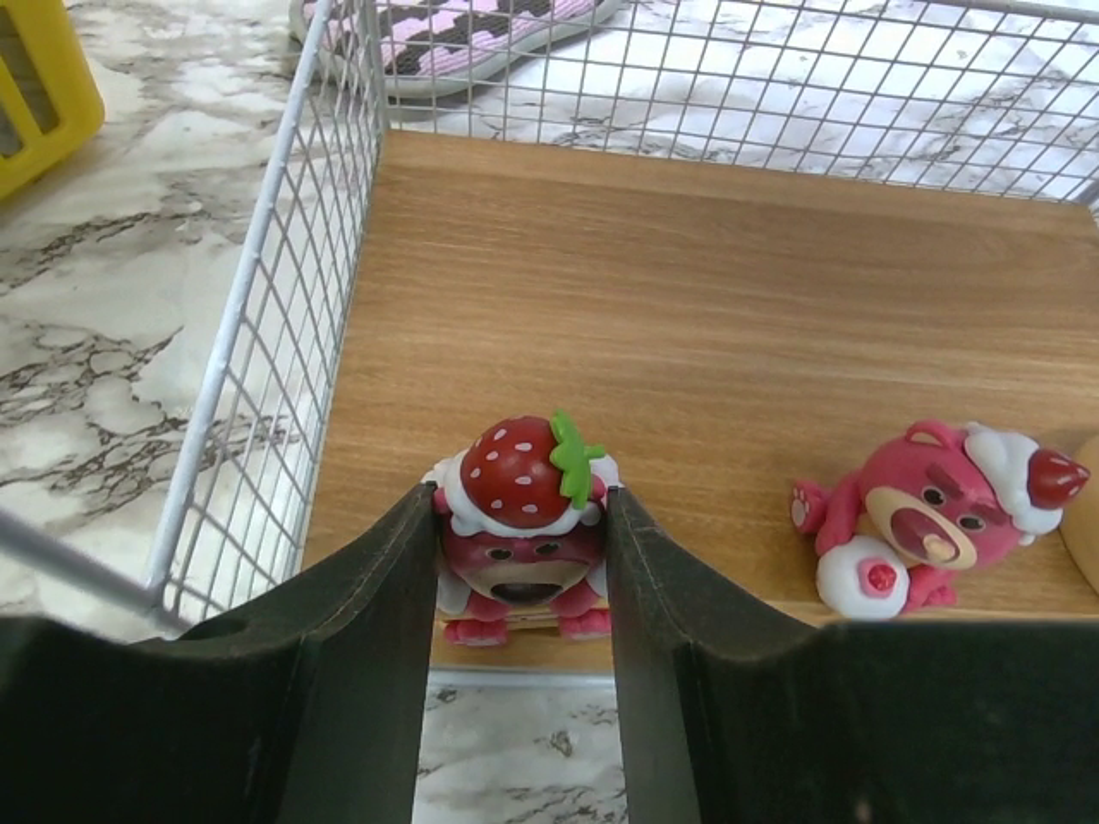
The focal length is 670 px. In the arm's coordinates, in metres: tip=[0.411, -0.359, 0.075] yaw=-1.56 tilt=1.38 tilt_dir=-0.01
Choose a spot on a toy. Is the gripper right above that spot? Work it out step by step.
Toy: at (945, 498)
Going straight down, the gripper lands at: (525, 505)
Error right in the image: about 0.095 m
Error up in the image: about 0.003 m
Image right, in the arm's axes = (cos(yaw), sin(yaw)) = (cos(-1.56), sin(-1.56)) = (0.011, -1.000)
Image up, in the arm's axes = (-sin(yaw), cos(yaw)) = (1.000, 0.011)
Move = error right * image right + error up * image up = 0.095 * (0.011, -1.000) + 0.003 * (1.000, 0.011) = (0.004, -0.095) m
Goal = tip + move = (0.411, -0.359) + (0.004, -0.095) = (0.415, -0.454) m
Length of the move = sqrt(0.004^2 + (-0.095)^2) = 0.095 m
Lined up (within 0.02 m)? 0.095 >= 0.02, so no
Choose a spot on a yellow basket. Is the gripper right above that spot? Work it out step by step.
Yellow basket: at (52, 103)
Going straight down, the gripper lands at: (525, 505)
Error right in the image: about -0.157 m
Error up in the image: about 0.141 m
Image right, in the arm's axes = (cos(yaw), sin(yaw)) = (cos(-1.56), sin(-1.56)) = (0.011, -1.000)
Image up, in the arm's axes = (-sin(yaw), cos(yaw)) = (1.000, 0.011)
Move = error right * image right + error up * image up = -0.157 * (0.011, -1.000) + 0.141 * (1.000, 0.011) = (0.139, 0.159) m
Goal = tip + move = (0.411, -0.359) + (0.139, 0.159) = (0.550, -0.200) m
Length of the move = sqrt(0.139^2 + 0.159^2) = 0.211 m
Lined up (within 0.02 m)? 0.211 >= 0.02, so no
